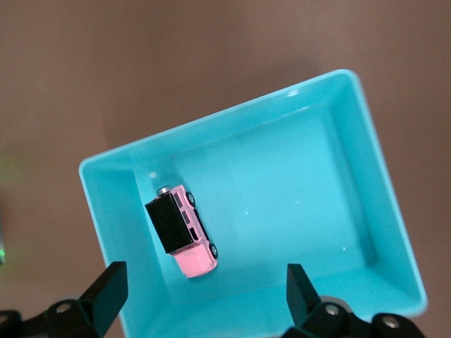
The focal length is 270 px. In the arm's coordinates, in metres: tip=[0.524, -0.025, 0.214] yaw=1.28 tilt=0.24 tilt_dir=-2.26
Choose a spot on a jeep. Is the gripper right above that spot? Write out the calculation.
Jeep: at (182, 232)
Going straight down, the gripper lands at: (251, 209)
Error right in the image ≈ -0.083 m
Error up in the image ≈ -0.023 m
Image right, in the arm's axes = (cos(yaw), sin(yaw)) = (cos(1.28), sin(1.28)) = (0.287, 0.958)
Image up, in the arm's axes = (-sin(yaw), cos(yaw)) = (-0.958, 0.287)
Move = error right · image right + error up · image up = -0.083 · (0.287, 0.958) + (-0.023) · (-0.958, 0.287) = (-0.002, -0.086) m
Target = tip + move = (0.524, -0.025) + (-0.002, -0.086) = (0.522, -0.111) m
Distance to move = √((-0.002)² + (-0.086)²) = 0.086 m
Lined up (within 0.02 m)? 0.086 ≥ 0.02, so no
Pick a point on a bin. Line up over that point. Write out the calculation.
Bin: at (330, 190)
Going straight down, the gripper lands at: (251, 209)
Error right in the image ≈ 0.103 m
Error up in the image ≈ 0.027 m
Image right, in the arm's axes = (cos(yaw), sin(yaw)) = (cos(1.28), sin(1.28)) = (0.287, 0.958)
Image up, in the arm's axes = (-sin(yaw), cos(yaw)) = (-0.958, 0.287)
Move = error right · image right + error up · image up = 0.103 · (0.287, 0.958) + 0.027 · (-0.958, 0.287) = (0.004, 0.106) m
Target = tip + move = (0.524, -0.025) + (0.004, 0.106) = (0.528, 0.081) m
Distance to move = √(0.004² + 0.106²) = 0.106 m
Lined up to begin with (within 0.02 m)? 0.106 ≥ 0.02, so no
